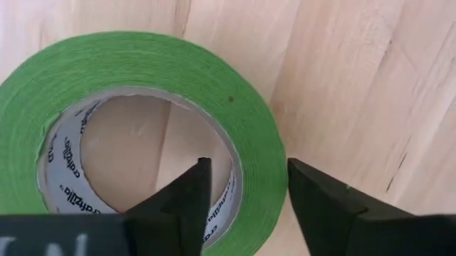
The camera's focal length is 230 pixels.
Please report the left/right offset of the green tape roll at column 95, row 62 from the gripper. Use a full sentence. The off-center distance of the green tape roll at column 95, row 62 from the gripper centerline is 5.6 cm left.
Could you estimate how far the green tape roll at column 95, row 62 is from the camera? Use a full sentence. Measured from the camera, the green tape roll at column 95, row 62 is 7.9 cm away.
